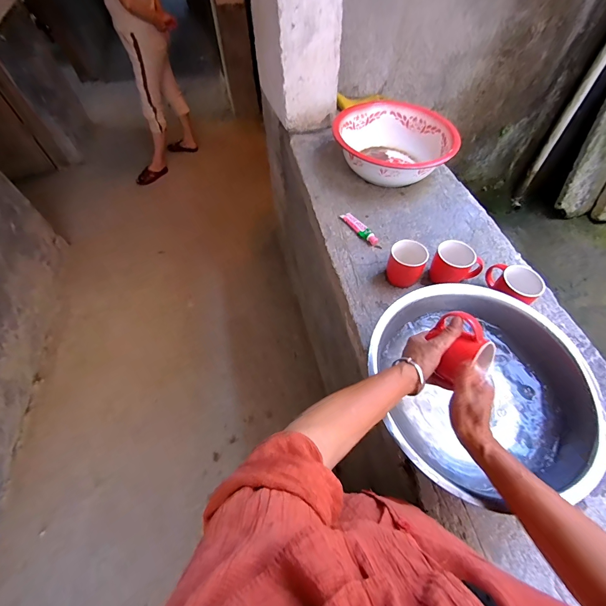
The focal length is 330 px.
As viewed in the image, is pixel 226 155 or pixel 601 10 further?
pixel 226 155

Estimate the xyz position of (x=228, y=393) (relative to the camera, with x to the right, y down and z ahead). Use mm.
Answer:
(-324, 397, 1424)

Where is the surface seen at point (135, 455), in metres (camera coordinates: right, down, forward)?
(-0.686, 0.626, 1.334)

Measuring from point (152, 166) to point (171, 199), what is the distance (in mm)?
273

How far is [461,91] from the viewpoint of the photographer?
1367 millimetres

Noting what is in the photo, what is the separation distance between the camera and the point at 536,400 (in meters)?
0.562

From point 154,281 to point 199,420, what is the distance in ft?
2.921

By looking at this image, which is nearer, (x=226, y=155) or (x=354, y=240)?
(x=354, y=240)

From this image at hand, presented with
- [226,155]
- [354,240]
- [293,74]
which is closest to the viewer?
[354,240]

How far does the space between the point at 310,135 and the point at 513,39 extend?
93.0 centimetres

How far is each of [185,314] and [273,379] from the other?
59.1 centimetres

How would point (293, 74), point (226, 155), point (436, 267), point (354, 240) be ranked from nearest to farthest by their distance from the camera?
point (436, 267)
point (354, 240)
point (293, 74)
point (226, 155)

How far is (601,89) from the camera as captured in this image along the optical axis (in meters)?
1.513

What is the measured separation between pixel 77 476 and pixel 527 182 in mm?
2705

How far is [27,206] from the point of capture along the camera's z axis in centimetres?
170.7

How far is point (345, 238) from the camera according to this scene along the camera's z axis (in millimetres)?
845

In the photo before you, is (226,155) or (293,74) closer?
(293,74)

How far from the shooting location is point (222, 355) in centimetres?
150.7

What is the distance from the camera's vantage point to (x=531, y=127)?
1.657 meters

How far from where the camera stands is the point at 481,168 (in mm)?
1778

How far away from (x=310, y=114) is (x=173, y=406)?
1276 millimetres

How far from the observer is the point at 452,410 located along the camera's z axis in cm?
43.9

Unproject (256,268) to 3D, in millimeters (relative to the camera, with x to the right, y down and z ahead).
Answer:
(-261, -192, 1813)
